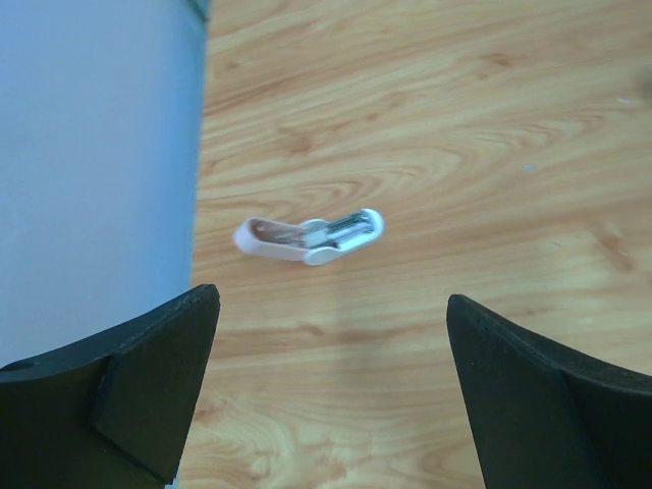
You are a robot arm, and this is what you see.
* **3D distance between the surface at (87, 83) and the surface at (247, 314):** 22.9 centimetres
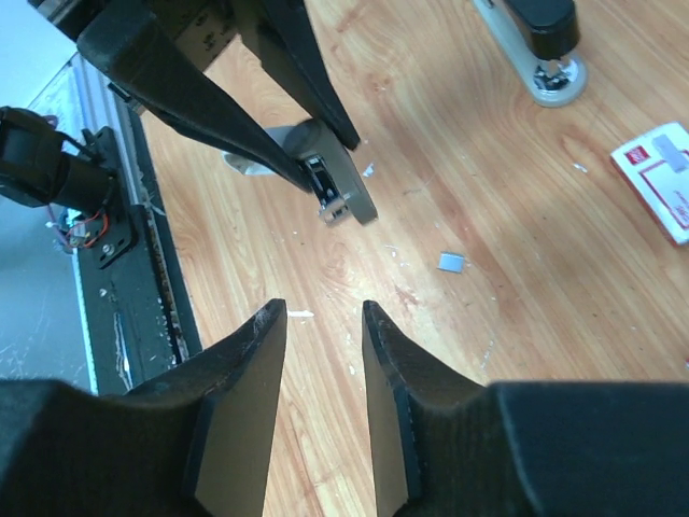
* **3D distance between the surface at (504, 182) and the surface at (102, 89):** 59.1 centimetres
